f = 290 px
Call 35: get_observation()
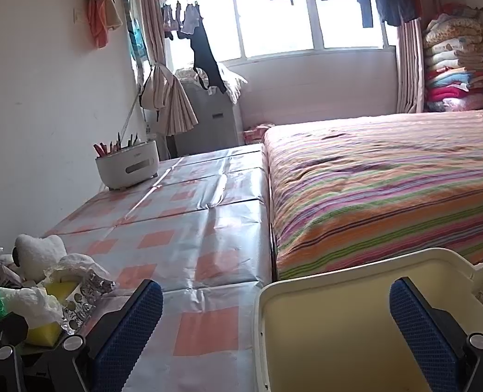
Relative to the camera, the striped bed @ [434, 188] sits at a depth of 39.4 centimeters.
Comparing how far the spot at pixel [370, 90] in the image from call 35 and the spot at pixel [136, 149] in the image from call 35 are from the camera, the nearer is the spot at pixel [136, 149] in the image from call 35.
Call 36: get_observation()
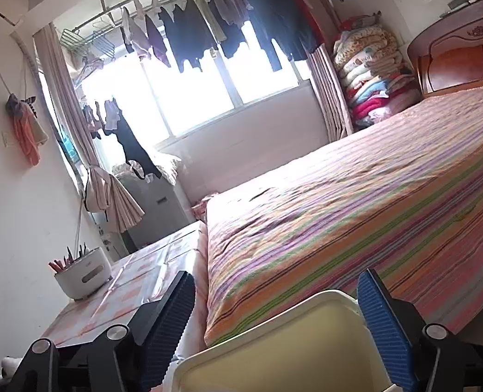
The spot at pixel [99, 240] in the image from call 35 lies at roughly 49.0 centimeters from the camera.
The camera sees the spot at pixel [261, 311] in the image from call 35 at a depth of 23.6 centimeters.
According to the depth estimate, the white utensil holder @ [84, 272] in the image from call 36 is 82.9 centimeters from the camera.
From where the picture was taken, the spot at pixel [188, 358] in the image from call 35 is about 20.1 centimeters away.
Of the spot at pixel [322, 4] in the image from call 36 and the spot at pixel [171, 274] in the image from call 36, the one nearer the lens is the spot at pixel [171, 274] in the image from call 36.
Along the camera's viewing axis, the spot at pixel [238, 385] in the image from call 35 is 16.8 centimeters out.
